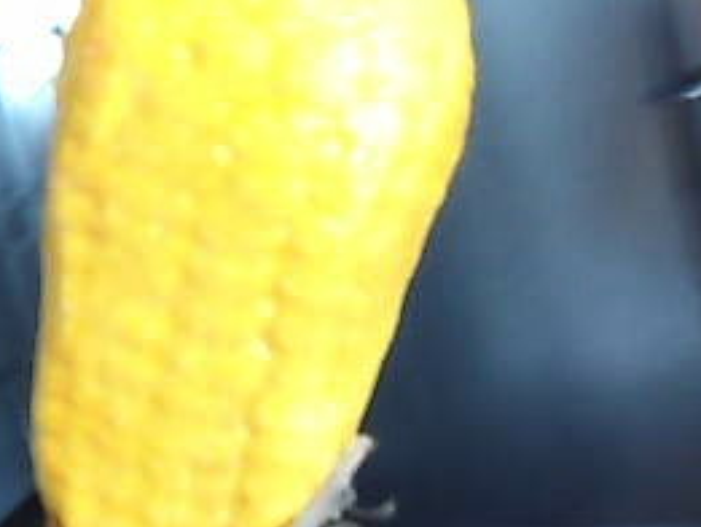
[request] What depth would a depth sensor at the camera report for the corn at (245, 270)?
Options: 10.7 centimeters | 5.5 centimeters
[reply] 10.7 centimeters
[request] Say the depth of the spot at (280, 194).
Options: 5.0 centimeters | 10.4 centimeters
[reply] 10.4 centimeters
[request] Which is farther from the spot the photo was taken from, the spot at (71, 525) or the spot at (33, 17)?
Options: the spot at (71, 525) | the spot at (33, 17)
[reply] the spot at (33, 17)
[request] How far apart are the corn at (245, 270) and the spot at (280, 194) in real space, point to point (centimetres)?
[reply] 0.8 centimeters
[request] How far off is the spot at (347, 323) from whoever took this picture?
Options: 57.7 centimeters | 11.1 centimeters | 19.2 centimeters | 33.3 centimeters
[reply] 11.1 centimeters
